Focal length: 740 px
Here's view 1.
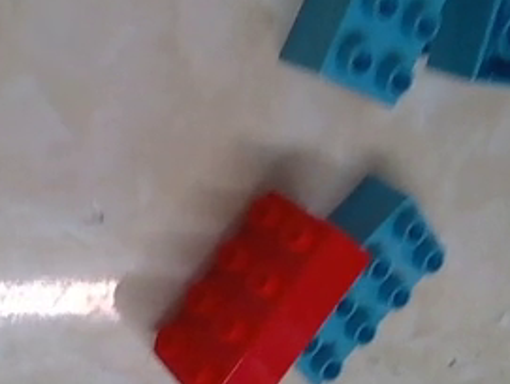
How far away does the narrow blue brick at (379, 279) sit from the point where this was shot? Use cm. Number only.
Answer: 24.3
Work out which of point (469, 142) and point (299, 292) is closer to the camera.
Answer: point (299, 292)
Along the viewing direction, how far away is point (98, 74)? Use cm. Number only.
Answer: 19.0
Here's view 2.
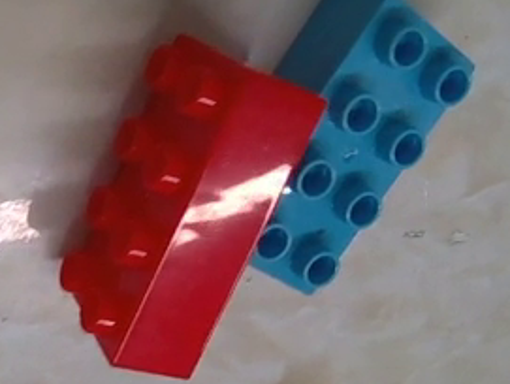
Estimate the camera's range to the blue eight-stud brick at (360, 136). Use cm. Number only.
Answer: 16.6
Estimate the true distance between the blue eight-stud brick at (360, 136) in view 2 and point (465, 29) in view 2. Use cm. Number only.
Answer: 4.8
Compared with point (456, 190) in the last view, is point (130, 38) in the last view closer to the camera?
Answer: Yep.
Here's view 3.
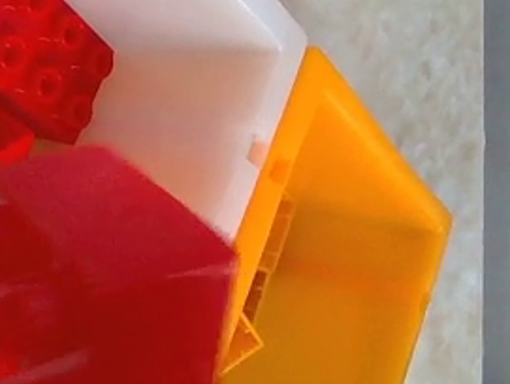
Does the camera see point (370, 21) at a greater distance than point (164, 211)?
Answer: Yep.
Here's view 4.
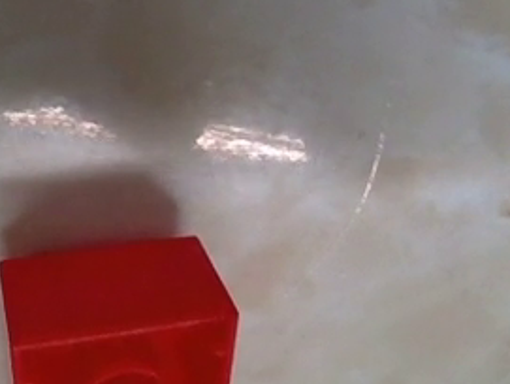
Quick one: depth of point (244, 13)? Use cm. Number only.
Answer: 10.7
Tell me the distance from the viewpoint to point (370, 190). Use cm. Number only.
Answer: 13.4
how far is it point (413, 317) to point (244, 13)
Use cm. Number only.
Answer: 7.8
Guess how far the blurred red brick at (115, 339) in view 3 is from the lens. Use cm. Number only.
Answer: 7.4
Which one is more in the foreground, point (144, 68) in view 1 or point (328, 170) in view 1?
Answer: point (144, 68) in view 1
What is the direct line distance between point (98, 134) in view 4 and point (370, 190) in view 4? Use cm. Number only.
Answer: 5.0
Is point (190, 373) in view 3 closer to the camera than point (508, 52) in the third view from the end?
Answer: Yep.
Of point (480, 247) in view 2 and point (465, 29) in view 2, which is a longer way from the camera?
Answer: point (480, 247) in view 2
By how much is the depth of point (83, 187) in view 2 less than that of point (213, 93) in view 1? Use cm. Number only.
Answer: 5.2
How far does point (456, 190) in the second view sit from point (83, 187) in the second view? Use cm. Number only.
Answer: 10.7
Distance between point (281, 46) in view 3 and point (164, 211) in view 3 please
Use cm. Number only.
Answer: 10.9
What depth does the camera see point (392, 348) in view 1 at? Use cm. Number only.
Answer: 29.7
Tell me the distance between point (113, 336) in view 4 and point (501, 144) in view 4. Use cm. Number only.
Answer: 7.8
